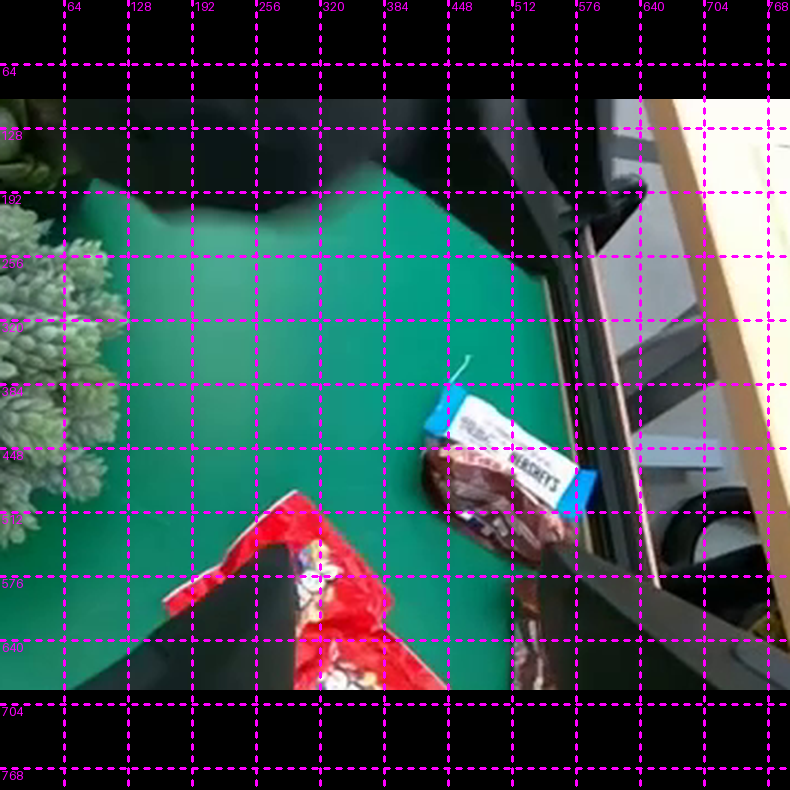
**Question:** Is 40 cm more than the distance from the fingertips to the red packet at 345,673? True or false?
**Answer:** true

